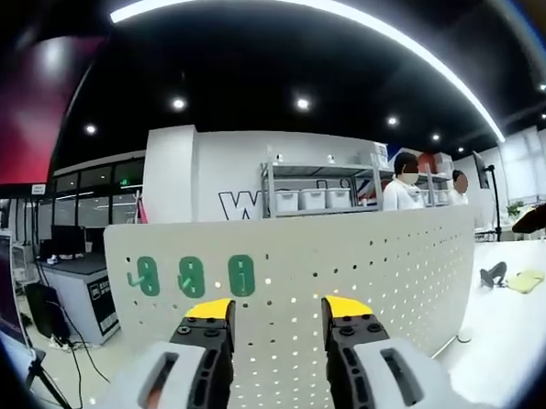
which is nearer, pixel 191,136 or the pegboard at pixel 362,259 The pegboard at pixel 362,259 is in front.
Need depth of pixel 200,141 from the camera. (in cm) Depth: 268.9 centimeters.
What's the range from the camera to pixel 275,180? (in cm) It's 279.2 centimeters away.
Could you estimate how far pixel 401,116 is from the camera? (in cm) 275.8 centimeters, roughly.
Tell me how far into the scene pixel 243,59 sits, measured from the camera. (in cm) Roughly 185.5 centimeters.
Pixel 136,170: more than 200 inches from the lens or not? No.
